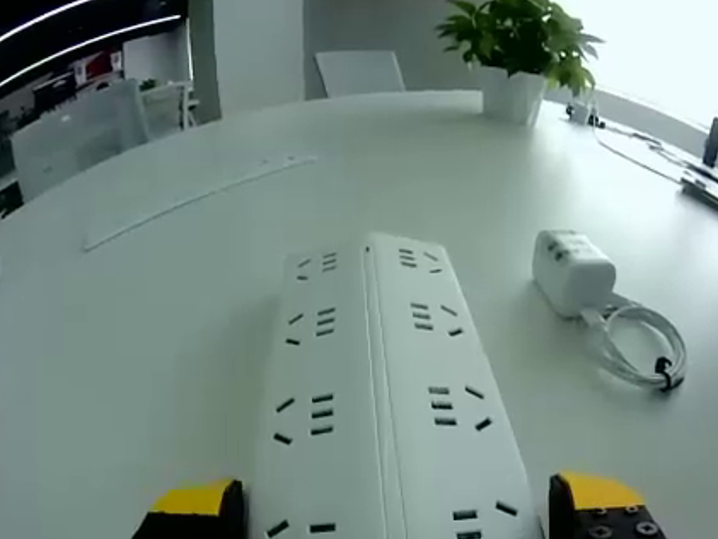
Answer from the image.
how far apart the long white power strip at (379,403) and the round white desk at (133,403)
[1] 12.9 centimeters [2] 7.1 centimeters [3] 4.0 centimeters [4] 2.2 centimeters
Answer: [1] 12.9 centimeters
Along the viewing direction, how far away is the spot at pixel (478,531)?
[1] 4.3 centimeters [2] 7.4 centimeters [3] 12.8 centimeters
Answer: [2] 7.4 centimeters
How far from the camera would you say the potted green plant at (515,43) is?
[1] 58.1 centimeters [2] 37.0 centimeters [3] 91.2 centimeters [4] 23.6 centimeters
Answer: [1] 58.1 centimeters
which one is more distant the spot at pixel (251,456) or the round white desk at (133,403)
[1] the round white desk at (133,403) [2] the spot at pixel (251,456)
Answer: [1] the round white desk at (133,403)
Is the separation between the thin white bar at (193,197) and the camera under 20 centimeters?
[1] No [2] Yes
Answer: [1] No
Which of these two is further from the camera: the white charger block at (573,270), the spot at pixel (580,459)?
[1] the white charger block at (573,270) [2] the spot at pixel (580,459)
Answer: [1] the white charger block at (573,270)
